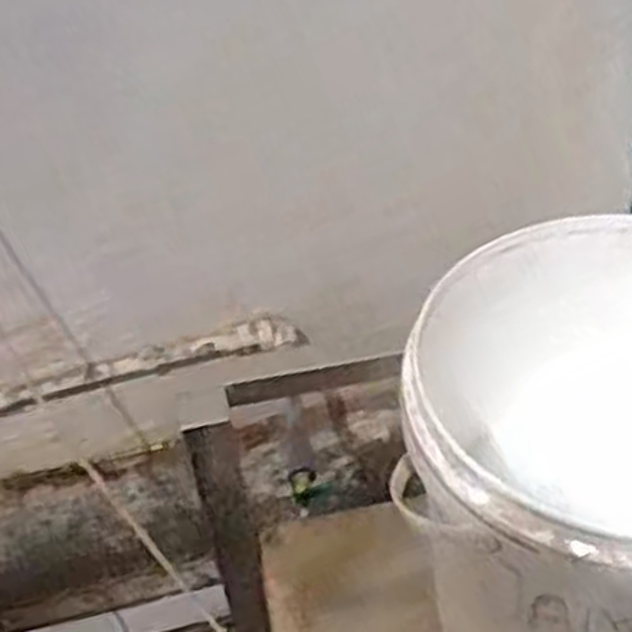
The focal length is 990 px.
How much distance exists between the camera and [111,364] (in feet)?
4.144

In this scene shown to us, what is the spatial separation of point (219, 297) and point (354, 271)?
185 millimetres

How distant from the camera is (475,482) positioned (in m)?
0.608

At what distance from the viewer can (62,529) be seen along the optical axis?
1.385 meters

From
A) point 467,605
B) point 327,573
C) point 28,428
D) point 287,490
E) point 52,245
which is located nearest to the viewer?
point 467,605

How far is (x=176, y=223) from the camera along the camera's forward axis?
3.920 ft

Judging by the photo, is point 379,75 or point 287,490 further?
point 287,490

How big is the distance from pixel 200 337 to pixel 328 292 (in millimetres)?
184

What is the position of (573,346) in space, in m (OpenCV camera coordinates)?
(0.214, 0.025, 0.812)

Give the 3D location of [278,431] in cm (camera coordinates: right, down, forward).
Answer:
(-5.1, 16.0, 137.4)

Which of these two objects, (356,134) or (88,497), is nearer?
(356,134)

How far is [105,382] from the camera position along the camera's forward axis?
127.5 centimetres

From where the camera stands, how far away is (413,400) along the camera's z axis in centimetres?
65.9

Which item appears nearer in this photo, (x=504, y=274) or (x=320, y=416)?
(x=504, y=274)

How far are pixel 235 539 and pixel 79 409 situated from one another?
334 millimetres

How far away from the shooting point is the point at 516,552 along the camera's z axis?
23.20 inches

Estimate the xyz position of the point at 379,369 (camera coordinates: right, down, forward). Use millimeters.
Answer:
(55, 46, 846)

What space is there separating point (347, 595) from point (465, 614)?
20.8cm

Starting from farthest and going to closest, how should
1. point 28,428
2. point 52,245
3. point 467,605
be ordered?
point 28,428 > point 52,245 > point 467,605

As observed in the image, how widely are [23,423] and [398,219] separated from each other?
0.547m

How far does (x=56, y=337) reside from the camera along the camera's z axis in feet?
4.027

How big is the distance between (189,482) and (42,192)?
47.3cm

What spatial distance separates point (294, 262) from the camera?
1.251 metres
